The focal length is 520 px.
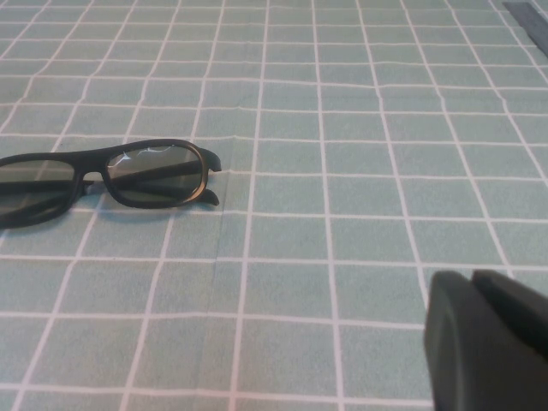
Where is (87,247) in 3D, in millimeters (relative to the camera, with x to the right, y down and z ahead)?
(-115, 19, 325)

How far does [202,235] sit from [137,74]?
0.232 metres

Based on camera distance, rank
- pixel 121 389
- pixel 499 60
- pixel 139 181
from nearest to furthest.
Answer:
pixel 121 389
pixel 139 181
pixel 499 60

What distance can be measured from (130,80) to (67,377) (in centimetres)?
31.0

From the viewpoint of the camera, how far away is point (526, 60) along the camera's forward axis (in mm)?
525

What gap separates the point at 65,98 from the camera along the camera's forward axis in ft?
1.518

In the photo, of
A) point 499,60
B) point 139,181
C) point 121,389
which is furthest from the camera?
point 499,60

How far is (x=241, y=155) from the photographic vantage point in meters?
0.400

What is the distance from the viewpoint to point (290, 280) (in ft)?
1.008

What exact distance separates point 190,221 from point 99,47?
11.38 inches

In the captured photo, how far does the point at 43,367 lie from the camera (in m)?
0.264

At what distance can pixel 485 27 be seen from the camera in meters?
0.582

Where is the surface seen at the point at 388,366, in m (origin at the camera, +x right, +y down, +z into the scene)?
(0.059, 0.076, 0.266)

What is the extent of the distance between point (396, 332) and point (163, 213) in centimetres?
16.8

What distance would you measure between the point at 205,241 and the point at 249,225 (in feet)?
0.103

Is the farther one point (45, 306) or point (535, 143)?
point (535, 143)

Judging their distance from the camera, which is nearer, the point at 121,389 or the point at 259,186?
the point at 121,389

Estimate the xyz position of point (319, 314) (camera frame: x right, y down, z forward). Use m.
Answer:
(0.026, 0.055, 0.289)

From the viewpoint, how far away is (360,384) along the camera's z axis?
258 mm

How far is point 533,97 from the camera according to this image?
470 mm

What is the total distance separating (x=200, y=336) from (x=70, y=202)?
0.468 ft

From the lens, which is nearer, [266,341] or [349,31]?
[266,341]

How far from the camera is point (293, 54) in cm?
53.0
